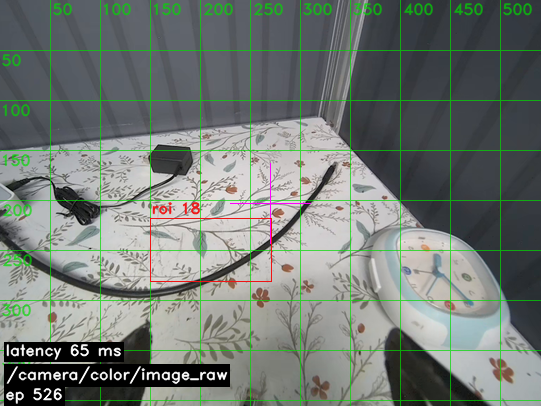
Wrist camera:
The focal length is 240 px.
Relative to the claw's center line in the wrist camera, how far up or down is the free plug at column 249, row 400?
Measured in the wrist cam image, the free plug at column 249, row 400's vertical distance from the end effector's aim line is 10.4 centimeters down.
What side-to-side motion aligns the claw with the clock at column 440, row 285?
The arm's lateral step to align the jaws with the clock at column 440, row 285 is 14.4 centimeters to the right.
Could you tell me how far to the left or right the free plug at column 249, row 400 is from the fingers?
The sideways correction needed to align the end effector with the free plug at column 249, row 400 is 1.2 centimeters to the left.
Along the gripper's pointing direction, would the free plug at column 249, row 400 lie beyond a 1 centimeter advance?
Yes
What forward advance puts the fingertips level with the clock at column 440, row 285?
In the pointing direction, the distance still to close between the jaws and the clock at column 440, row 285 is 8.4 centimeters.
